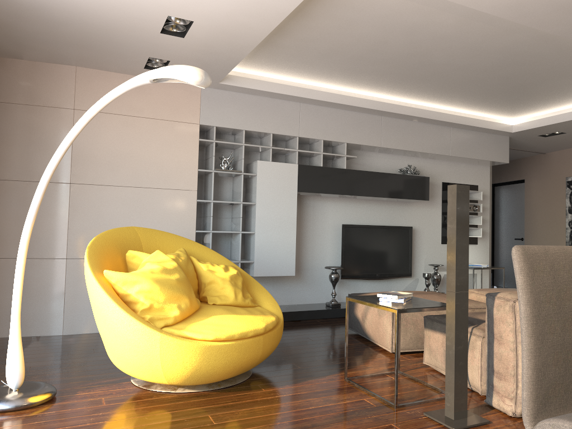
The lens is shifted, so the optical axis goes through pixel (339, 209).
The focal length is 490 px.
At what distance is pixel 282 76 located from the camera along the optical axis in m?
5.36

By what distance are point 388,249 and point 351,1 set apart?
363 centimetres

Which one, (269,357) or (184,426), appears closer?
(184,426)

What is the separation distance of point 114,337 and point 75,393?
1.82 feet

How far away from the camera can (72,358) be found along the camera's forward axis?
3711mm

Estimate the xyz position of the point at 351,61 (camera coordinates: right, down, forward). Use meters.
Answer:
(0.11, -1.46, 4.84)

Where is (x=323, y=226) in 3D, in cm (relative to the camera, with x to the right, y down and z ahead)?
(-21, 21, 623)

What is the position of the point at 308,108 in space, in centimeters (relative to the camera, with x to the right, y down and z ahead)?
(-37, -118, 576)

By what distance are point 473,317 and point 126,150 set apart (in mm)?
3571

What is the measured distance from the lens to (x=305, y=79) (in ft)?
17.9

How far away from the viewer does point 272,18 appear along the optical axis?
3.49 metres

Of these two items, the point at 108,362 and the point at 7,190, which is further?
the point at 7,190

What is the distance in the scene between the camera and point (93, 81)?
4677mm

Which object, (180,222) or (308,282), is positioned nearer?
(180,222)

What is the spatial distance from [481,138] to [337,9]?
395cm

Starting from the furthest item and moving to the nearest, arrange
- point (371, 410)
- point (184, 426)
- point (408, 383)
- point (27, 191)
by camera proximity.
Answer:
point (27, 191), point (408, 383), point (371, 410), point (184, 426)

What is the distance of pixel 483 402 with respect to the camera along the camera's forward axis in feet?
9.65

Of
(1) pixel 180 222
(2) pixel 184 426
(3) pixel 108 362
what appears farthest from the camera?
(1) pixel 180 222

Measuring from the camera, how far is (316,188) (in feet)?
18.9

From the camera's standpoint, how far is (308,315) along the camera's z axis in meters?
5.56

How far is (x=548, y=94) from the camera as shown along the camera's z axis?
5.81 meters

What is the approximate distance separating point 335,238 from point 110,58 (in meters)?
3.26

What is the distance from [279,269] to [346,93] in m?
2.23
